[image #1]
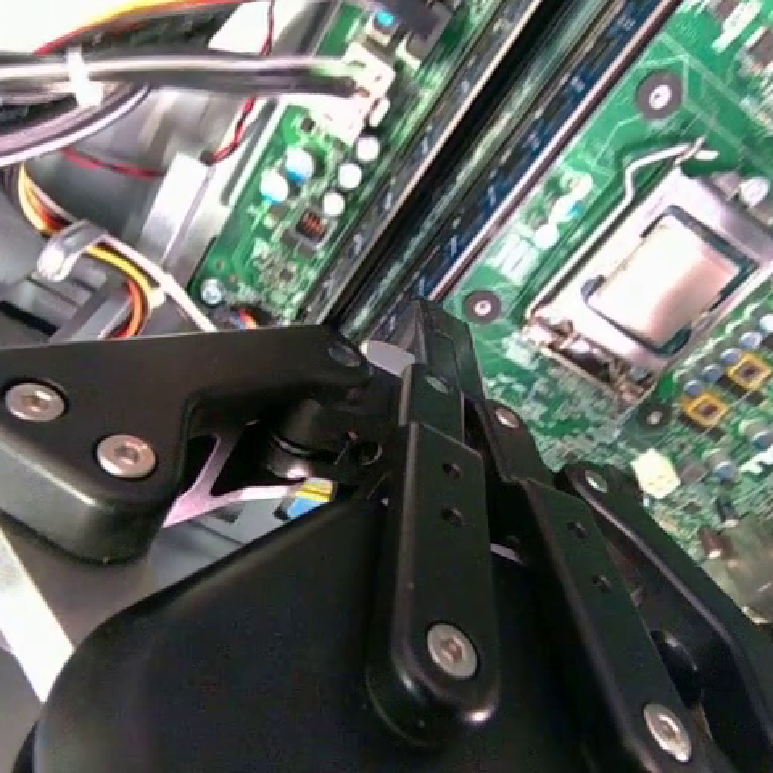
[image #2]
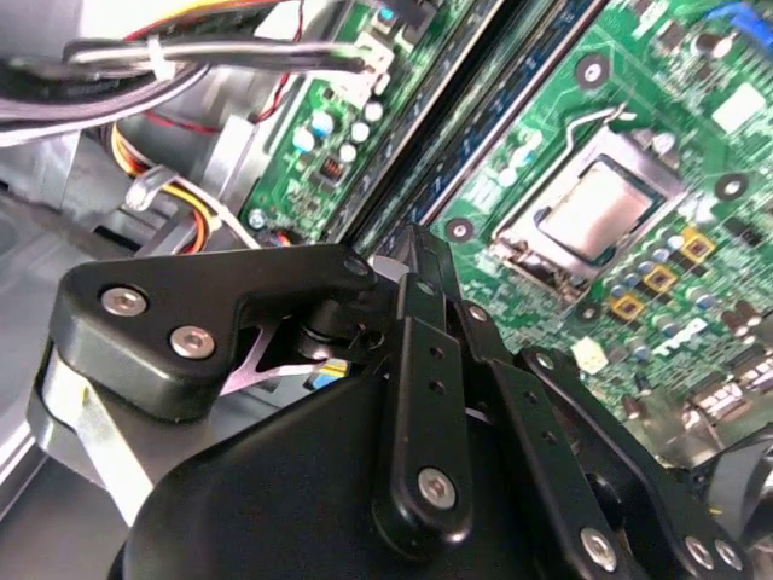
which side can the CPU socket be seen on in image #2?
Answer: right
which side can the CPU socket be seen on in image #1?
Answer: right
